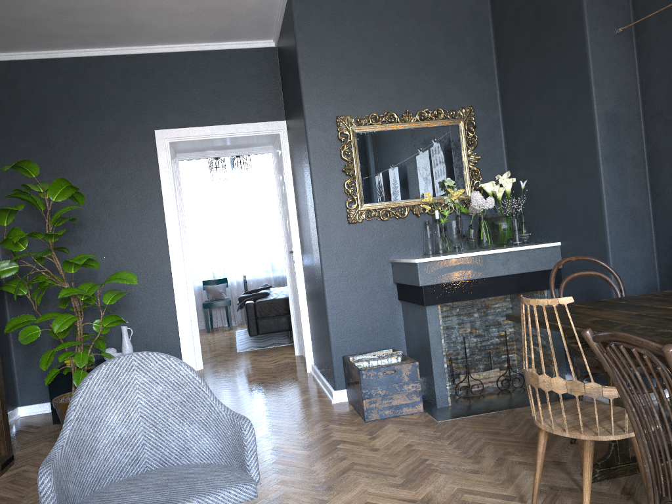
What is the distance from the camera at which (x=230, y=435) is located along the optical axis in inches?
78.1

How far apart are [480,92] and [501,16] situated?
540 mm

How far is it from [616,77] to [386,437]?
96.3 inches

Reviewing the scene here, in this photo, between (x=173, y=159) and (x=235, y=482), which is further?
(x=173, y=159)

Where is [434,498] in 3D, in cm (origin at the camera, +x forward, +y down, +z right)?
(247, 101, 42)

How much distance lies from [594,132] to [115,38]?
3.74 metres

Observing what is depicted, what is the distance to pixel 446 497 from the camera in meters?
2.46

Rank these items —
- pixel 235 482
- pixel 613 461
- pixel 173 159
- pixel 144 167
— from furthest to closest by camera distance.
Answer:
pixel 173 159 > pixel 144 167 > pixel 613 461 > pixel 235 482

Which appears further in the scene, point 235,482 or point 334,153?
point 334,153

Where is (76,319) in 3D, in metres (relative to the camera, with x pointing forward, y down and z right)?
(3.77, 0.38, -1.68)

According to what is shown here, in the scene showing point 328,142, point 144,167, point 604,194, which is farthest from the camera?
point 144,167

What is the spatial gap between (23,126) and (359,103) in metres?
2.85

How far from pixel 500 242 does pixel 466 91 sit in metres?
1.17

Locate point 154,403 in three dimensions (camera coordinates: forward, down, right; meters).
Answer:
(2.06, 0.51, -0.64)

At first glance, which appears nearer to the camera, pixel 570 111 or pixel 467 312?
pixel 570 111

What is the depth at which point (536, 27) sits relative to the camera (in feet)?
12.5

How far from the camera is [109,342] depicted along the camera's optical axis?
498 centimetres

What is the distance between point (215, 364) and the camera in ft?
20.4

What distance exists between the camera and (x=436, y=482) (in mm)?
2629

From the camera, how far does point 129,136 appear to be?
16.4ft

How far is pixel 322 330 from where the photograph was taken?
4.46m

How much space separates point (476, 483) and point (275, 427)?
5.06 ft

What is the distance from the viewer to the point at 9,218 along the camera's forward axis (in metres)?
3.88
